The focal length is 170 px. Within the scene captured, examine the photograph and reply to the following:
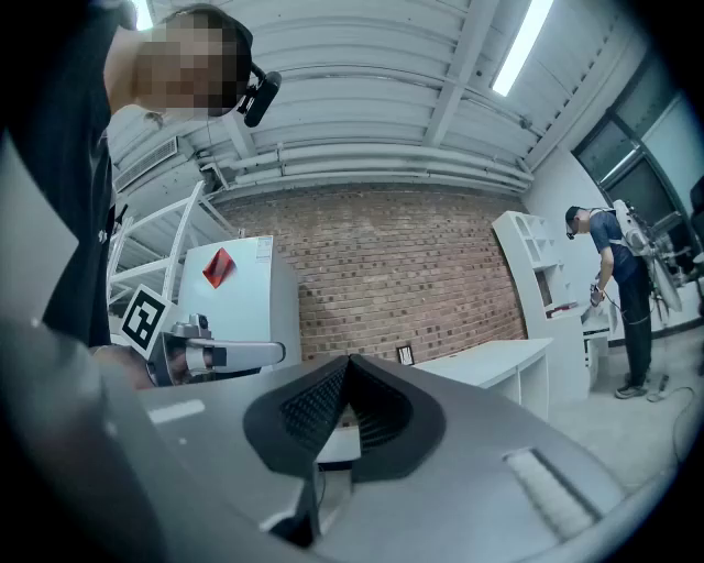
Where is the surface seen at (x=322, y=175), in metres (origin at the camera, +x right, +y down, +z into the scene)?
(-0.287, -0.974, 1.476)

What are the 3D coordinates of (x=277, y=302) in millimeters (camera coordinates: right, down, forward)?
(-353, 135, 743)

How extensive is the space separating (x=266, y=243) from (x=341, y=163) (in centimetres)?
119.2

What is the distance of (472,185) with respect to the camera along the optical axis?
1808mm

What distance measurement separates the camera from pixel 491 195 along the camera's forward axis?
183.0 cm

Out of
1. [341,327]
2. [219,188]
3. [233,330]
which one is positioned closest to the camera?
[233,330]

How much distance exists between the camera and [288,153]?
1224 millimetres

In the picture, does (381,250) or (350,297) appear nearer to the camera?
(350,297)

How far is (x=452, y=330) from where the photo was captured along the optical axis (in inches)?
48.08

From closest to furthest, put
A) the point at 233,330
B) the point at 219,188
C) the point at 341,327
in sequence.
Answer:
the point at 233,330, the point at 341,327, the point at 219,188

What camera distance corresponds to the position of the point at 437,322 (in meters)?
1.24

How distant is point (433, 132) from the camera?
132.2 centimetres

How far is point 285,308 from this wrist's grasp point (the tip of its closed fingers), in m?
0.84

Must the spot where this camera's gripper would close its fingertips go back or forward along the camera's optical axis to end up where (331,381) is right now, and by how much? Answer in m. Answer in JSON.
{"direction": "back", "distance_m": 0.024}

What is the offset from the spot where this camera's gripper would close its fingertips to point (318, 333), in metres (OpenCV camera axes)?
(-0.243, 0.387, 1.073)

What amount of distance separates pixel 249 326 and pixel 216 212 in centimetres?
98.4

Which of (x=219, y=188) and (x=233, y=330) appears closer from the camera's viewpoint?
(x=233, y=330)

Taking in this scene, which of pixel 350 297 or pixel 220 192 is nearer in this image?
pixel 350 297

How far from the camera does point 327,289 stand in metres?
1.29

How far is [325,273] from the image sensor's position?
1.34 metres

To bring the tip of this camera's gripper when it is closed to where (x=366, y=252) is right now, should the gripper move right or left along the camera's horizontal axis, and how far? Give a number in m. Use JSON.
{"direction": "right", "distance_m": 0.134}

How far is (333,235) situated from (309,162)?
0.80 metres

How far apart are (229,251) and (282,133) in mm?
1524

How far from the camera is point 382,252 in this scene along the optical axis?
1.42 m

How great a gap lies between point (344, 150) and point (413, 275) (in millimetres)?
1255

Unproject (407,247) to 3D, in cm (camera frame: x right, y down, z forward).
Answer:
(50.2, -24.2, 145.2)

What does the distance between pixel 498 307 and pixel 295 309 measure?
183.4 centimetres
